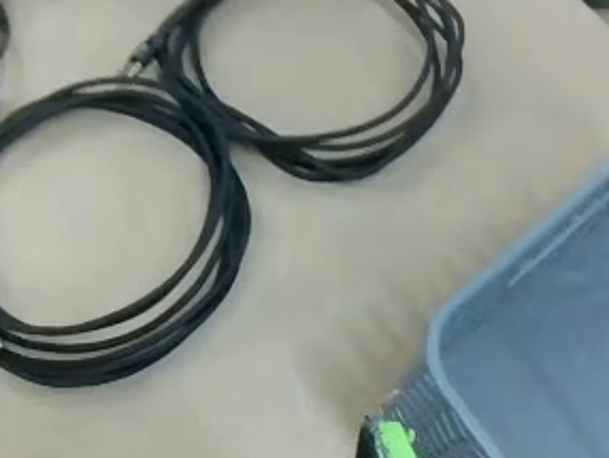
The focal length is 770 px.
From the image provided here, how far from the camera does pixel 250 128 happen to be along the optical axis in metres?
0.413

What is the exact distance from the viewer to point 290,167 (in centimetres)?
42.1

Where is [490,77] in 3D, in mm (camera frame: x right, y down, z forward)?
(118, -92, 467)

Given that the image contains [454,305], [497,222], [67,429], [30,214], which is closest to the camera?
[454,305]

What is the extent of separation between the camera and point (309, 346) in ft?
1.274

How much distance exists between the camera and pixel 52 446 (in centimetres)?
35.2

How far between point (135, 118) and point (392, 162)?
148 millimetres

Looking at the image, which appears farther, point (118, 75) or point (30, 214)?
point (118, 75)

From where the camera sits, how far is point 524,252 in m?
0.285

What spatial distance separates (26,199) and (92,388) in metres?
0.113

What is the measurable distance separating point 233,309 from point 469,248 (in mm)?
134

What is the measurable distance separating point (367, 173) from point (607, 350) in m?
0.165

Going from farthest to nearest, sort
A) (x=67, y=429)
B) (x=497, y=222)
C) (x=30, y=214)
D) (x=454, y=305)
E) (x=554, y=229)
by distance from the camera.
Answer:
(x=497, y=222) → (x=30, y=214) → (x=67, y=429) → (x=554, y=229) → (x=454, y=305)

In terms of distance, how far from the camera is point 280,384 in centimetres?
37.9

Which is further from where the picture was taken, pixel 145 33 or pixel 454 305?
pixel 145 33

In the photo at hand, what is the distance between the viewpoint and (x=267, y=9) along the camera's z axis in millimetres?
468

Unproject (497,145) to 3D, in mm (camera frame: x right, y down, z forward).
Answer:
(115, -48, 448)

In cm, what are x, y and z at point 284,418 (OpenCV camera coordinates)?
(-0.8, 9.3, 37.2)

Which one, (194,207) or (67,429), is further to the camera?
(194,207)

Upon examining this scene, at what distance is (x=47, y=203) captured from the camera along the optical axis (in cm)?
40.1

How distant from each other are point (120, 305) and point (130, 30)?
0.174 m

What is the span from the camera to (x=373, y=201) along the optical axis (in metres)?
0.424

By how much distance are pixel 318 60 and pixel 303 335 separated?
0.168m
